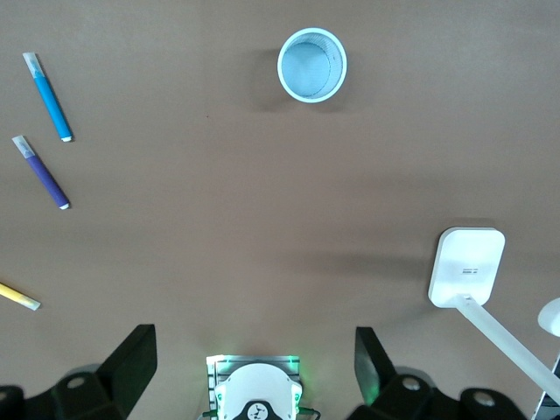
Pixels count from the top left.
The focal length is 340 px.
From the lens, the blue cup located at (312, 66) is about 52.0cm away.
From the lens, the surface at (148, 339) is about 14.1cm away.
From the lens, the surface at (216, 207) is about 59.9cm away.
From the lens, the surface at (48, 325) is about 67.2cm away.
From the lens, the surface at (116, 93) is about 52.8cm away.
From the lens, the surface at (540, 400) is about 79.0cm away.
